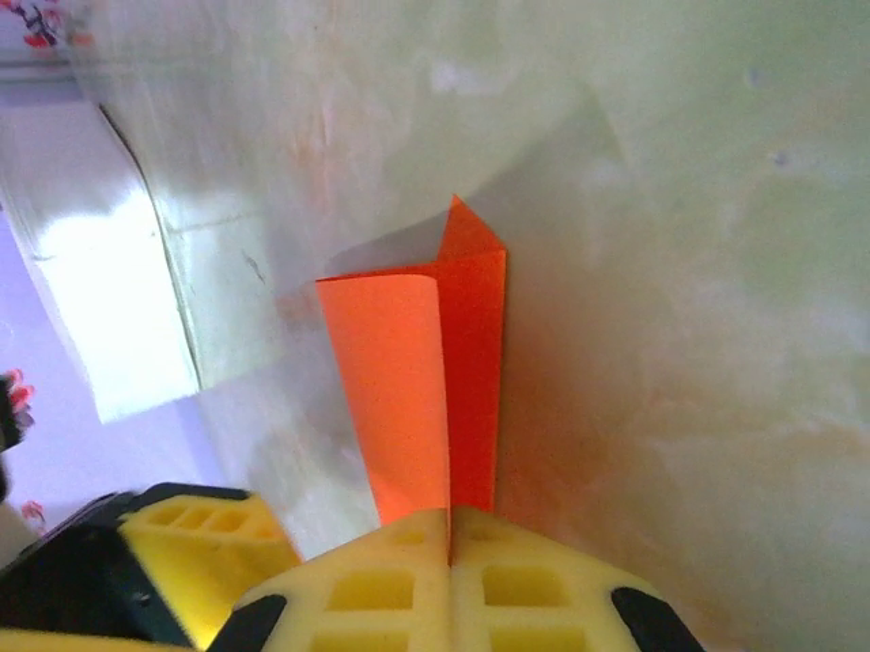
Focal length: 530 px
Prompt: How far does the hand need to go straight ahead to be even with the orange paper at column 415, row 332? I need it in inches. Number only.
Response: 1.3

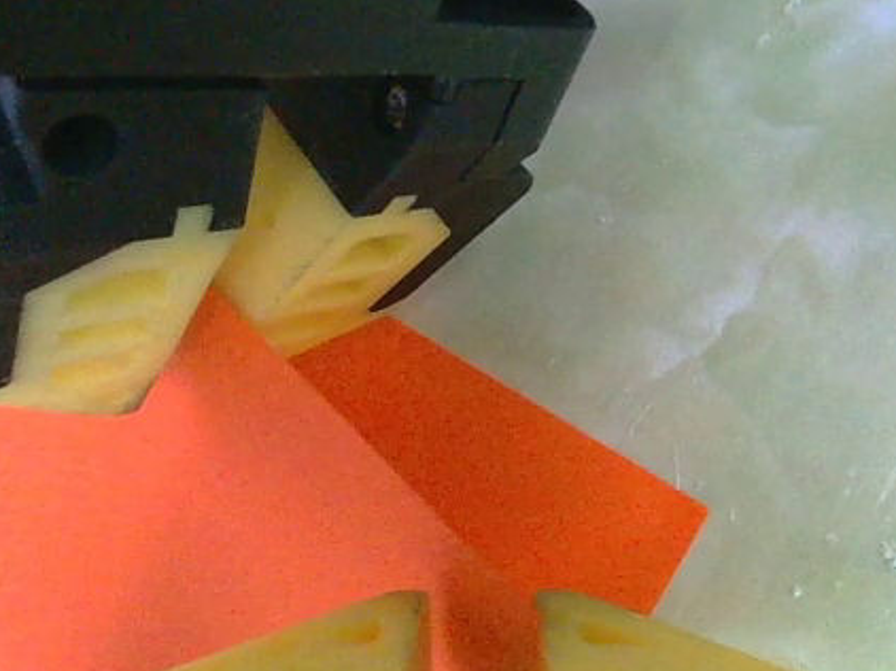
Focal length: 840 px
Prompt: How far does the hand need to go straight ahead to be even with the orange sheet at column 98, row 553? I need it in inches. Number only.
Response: 1.6

